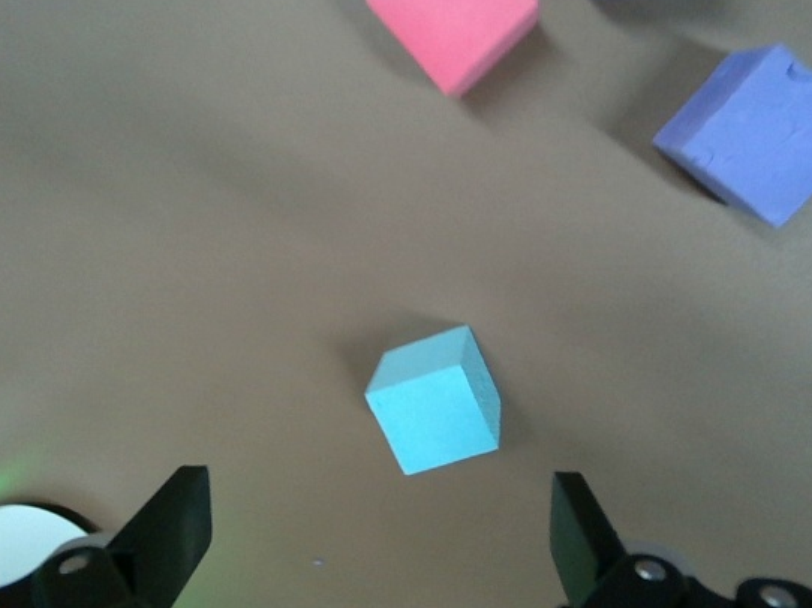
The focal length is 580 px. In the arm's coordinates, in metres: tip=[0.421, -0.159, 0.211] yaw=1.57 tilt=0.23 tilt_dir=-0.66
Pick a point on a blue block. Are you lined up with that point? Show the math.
Blue block: at (435, 403)
Where the gripper would land: (450, 285)
Error right in the image ≈ -0.004 m
Error up in the image ≈ -0.055 m
Image right, in the arm's axes = (cos(yaw), sin(yaw)) = (cos(1.57), sin(1.57)) = (0.001, 1.000)
Image up, in the arm's axes = (-sin(yaw), cos(yaw)) = (-1.000, 0.001)
Move = error right × image right + error up × image up = -0.004 × (0.001, 1.000) + (-0.055) × (-1.000, 0.001) = (0.055, -0.004) m
Target = tip + move = (0.421, -0.159) + (0.055, -0.004) = (0.476, -0.163) m
Distance to move = √(0.055² + (-0.004)²) = 0.055 m
Lined up (within 0.02 m)? 0.055 ≥ 0.02, so no
